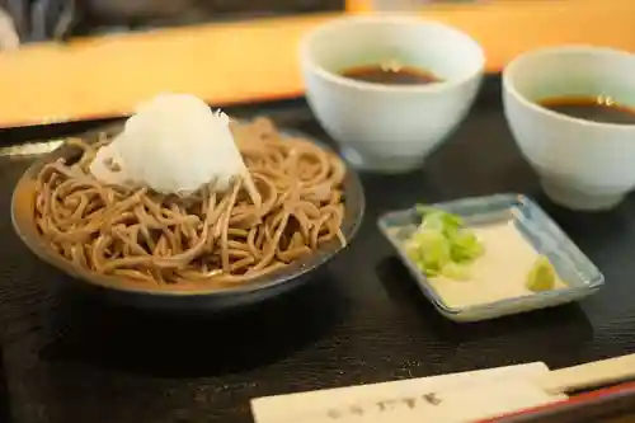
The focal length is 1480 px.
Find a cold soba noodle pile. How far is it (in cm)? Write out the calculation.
Location: (191, 198)
Edges: (36, 203), (340, 193)
Span in the image = √((340 − 36)² + (203 − 193)²) = 304 px
True span ≈ 16.1 cm
Distance = focal length × true span ÷ span in the image = 1480 × 16.1 ÷ 304 = 78.4 cm
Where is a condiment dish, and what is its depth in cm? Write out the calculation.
Location: (528, 230)
Edges: (379, 225), (602, 276)
Span in the image = √((602 − 379)² + (276 − 225)²) = 229 px
True span ≈ 13.0 cm
Distance = focal length × true span ÷ span in the image = 1480 × 13.0 ÷ 229 = 84.0 cm
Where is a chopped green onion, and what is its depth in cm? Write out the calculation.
Location: (442, 244)
Edges: (417, 211), (469, 272)
Span in the image = √((469 − 417)² + (272 − 211)²) = 80 px
True span ≈ 4.5 cm
Distance = focal length × true span ÷ span in the image = 1480 × 4.5 ÷ 80 = 83.2 cm
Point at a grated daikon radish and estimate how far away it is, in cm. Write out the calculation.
Location: (172, 149)
Edges: (97, 154), (235, 144)
Span in the image = √((235 − 97)² + (154 − 144)²) = 138 px
True span ≈ 7.3 cm
Distance = focal length × true span ÷ span in the image = 1480 × 7.3 ÷ 138 = 78.3 cm
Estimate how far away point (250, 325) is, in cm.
77.2
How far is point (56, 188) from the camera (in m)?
0.801
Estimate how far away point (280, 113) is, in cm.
97.4
